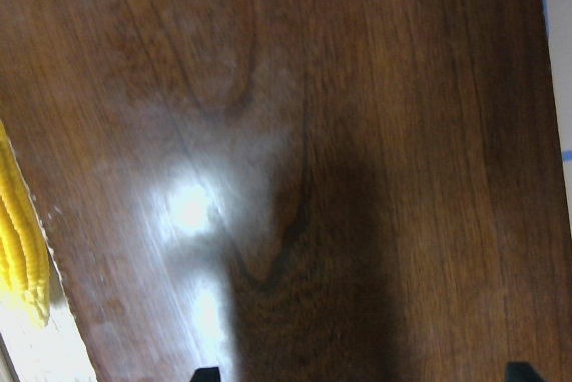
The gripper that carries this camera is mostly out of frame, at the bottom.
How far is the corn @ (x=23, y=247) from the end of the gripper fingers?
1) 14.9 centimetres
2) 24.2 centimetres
2
